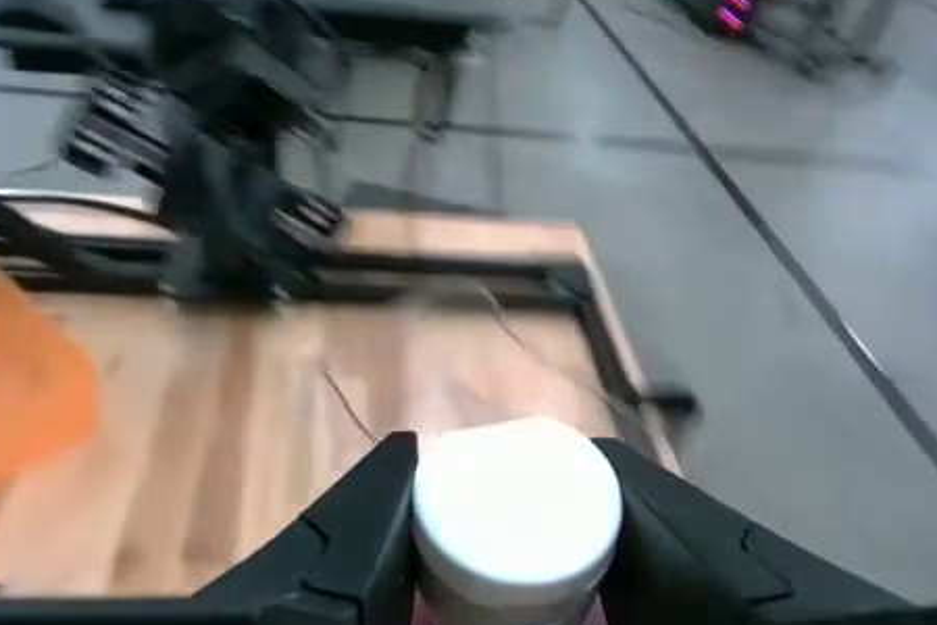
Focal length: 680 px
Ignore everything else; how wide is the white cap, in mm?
26 millimetres

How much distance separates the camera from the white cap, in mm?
80 millimetres

